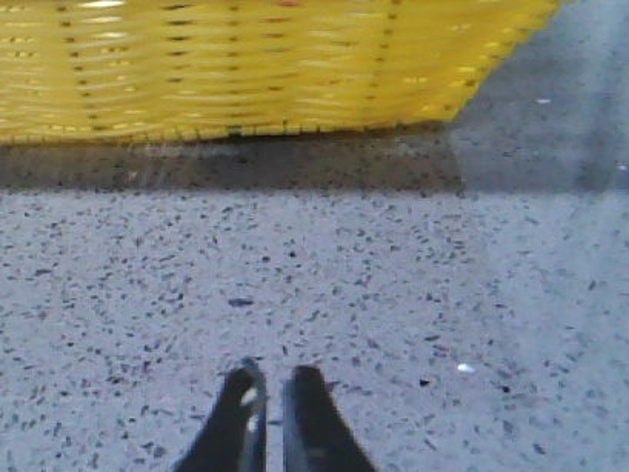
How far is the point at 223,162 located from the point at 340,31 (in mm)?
72

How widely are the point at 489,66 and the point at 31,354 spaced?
0.14 m

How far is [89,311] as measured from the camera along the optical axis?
0.622ft

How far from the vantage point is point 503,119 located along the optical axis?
26.5 cm

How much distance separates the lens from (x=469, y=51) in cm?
19.6

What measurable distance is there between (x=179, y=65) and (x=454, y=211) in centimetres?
9.0

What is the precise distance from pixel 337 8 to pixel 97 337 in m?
0.10

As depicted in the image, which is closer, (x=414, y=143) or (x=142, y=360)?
(x=142, y=360)

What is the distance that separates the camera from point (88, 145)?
249 millimetres

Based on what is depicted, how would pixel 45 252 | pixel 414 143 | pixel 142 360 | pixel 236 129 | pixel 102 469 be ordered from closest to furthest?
1. pixel 102 469
2. pixel 142 360
3. pixel 45 252
4. pixel 236 129
5. pixel 414 143

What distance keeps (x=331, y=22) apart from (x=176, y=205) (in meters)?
0.08

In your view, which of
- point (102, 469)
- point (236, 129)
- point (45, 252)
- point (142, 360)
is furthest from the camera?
point (236, 129)

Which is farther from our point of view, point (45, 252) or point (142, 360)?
point (45, 252)

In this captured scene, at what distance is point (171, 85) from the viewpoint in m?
0.21

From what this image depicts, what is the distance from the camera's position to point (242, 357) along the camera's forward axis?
17.9 centimetres

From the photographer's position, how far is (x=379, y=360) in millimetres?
180

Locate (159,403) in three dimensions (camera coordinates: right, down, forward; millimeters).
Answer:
(-35, 38, 168)

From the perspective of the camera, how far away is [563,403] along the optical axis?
0.565ft

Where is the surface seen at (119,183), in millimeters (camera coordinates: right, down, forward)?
(-61, -16, 233)

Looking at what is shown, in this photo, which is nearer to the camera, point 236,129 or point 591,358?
point 591,358

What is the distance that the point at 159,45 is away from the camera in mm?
191

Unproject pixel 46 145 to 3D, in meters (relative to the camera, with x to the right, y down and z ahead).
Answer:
(-0.089, -0.030, 0.245)

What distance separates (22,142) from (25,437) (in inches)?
4.46
